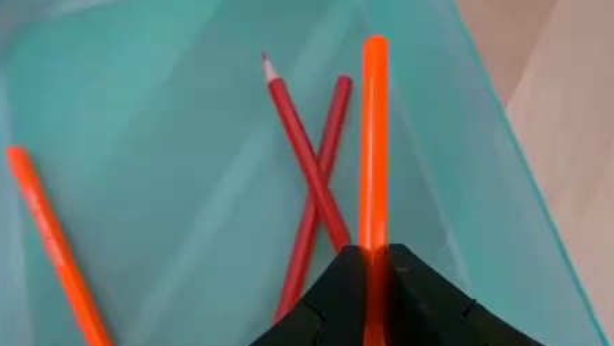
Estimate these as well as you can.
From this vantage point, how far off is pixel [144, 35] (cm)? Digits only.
21.6
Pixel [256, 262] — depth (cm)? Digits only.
18.0
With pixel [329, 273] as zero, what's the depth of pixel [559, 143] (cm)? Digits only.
10.6
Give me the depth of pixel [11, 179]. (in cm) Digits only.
19.6
